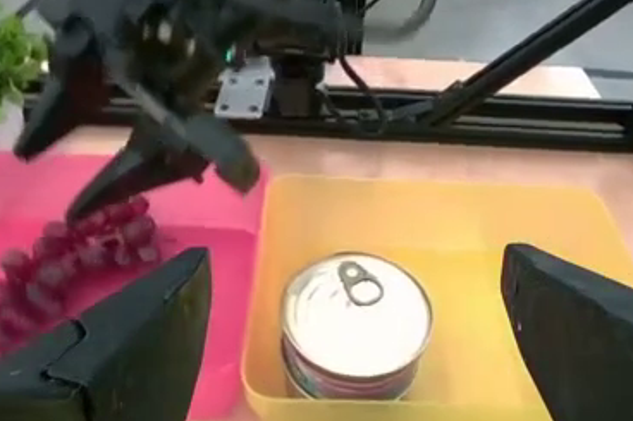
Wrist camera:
[request] How far should I advance the hand so its fingertips are level with the tin can?
[reply] Close to 18.0 cm.
[request] Wrist camera view: which way, up or down, to aim the gripper at the tin can?
[reply] Head down to aim at the tin can.
